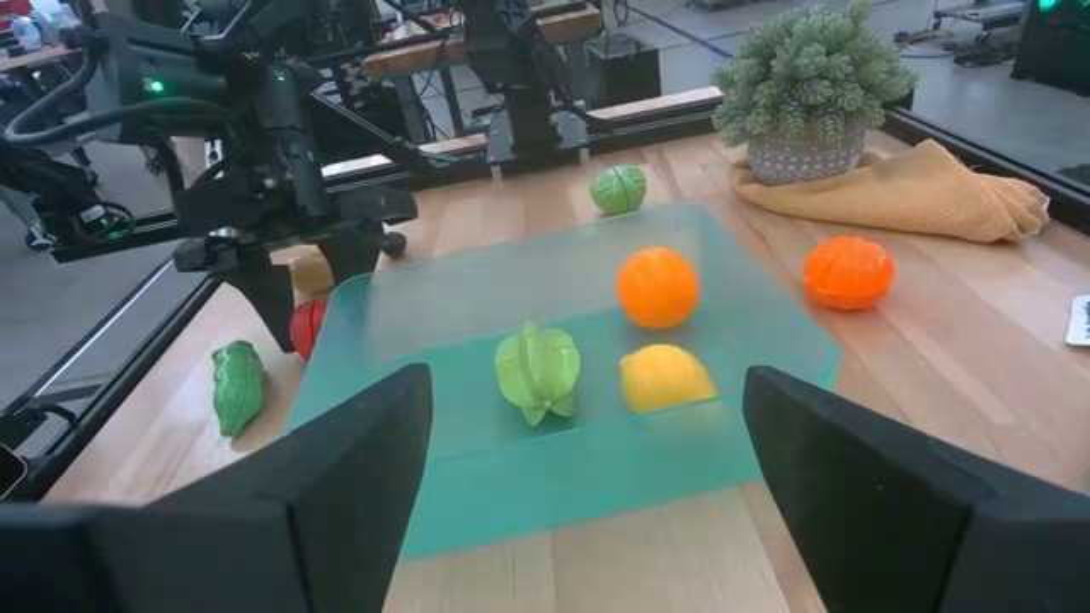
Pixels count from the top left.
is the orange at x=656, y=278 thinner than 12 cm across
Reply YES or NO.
YES.
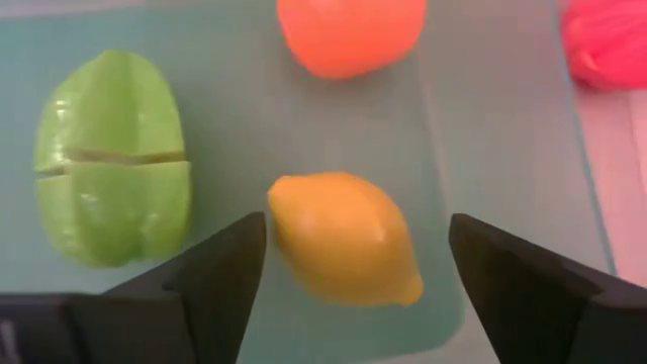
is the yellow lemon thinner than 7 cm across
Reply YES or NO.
YES.
